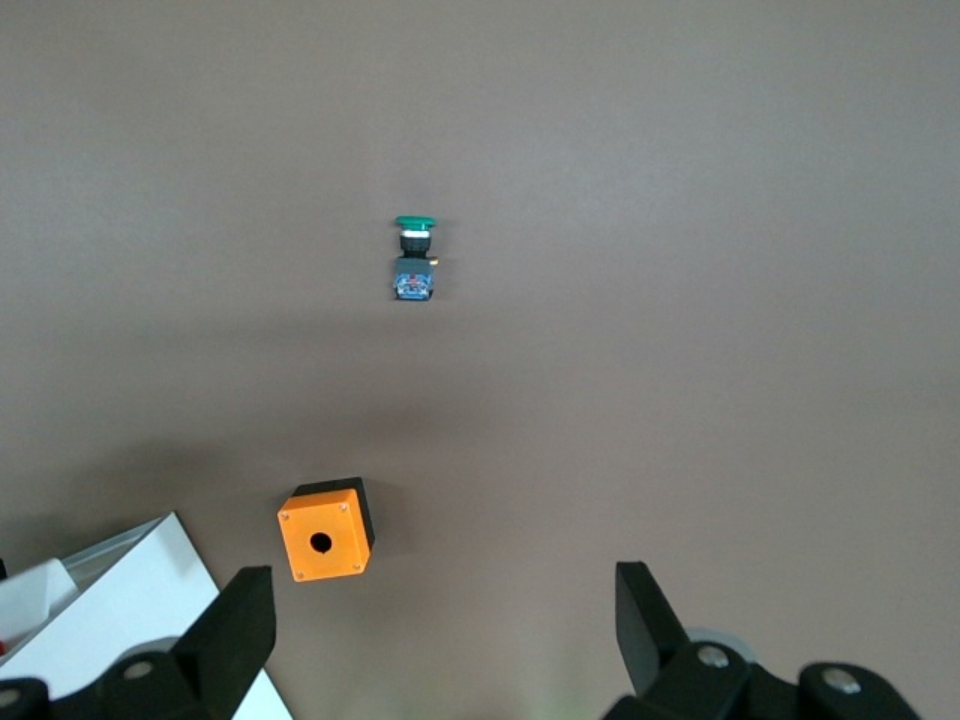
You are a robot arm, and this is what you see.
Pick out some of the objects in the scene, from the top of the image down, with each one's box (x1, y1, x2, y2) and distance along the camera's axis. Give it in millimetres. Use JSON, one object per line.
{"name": "orange box", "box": [278, 477, 375, 582], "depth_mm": 567}
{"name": "white box", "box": [0, 513, 292, 720], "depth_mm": 534}

